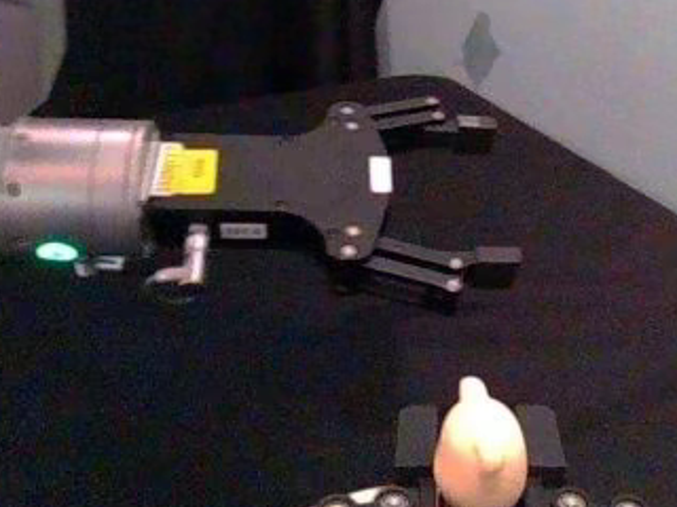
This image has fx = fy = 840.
- I'd like the distance from the camera to the spot at (574, 451).
[A] 20.9 cm [B] 71.7 cm [C] 38.7 cm
- C
- I'd like the distance from the camera to the spot at (608, 391).
[A] 61.6 cm [B] 42.0 cm
- B
- I'd like the distance from the camera to the spot at (527, 132).
[A] 71.3 cm [B] 249.0 cm [C] 108.2 cm [D] 164.1 cm
- A
- I'd like the distance from the camera to the spot at (13, 451).
[A] 23.0 cm [B] 129.5 cm [C] 72.8 cm [D] 40.9 cm
- D
